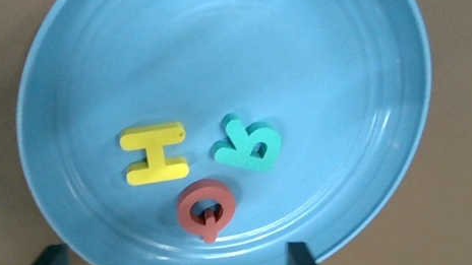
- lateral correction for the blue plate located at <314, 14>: right
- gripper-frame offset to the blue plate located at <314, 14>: right: 65 mm, up: 101 mm and forward: 38 mm
